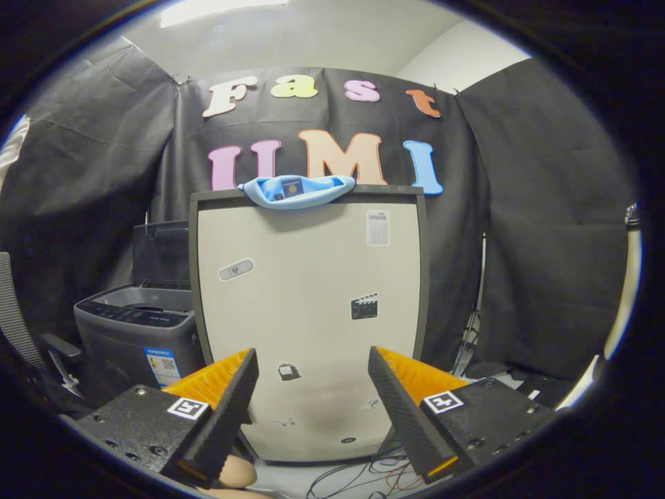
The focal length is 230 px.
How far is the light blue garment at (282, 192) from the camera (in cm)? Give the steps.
Actual size ≈ 14.4 cm
Opposite edges: (244, 192), (346, 192)
Apparent size = 346 - 244 = 102 px
Depth = focal length × actual size / apparent size = 230 × 14.4 / 102 = 32.5 cm
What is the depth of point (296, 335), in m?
0.33
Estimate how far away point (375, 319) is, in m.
0.34
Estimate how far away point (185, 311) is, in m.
0.43
